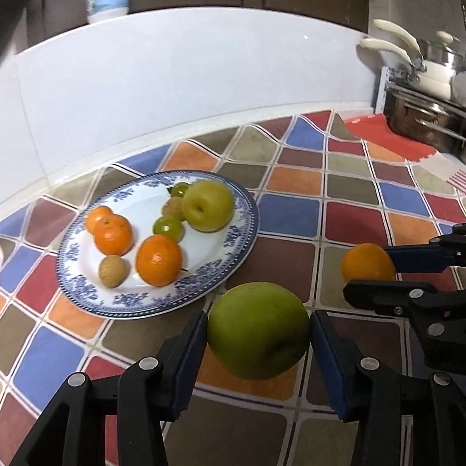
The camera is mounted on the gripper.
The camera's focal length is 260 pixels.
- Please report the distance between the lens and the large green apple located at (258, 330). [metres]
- The camera is 0.101 metres from the large green apple located at (258, 330).
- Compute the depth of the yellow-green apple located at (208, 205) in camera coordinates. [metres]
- About 0.221 metres.
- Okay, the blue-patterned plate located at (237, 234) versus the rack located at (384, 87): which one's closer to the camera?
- Should be the blue-patterned plate.
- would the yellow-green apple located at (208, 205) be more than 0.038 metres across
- Yes
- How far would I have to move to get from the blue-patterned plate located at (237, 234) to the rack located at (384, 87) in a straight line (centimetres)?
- 57.0 centimetres
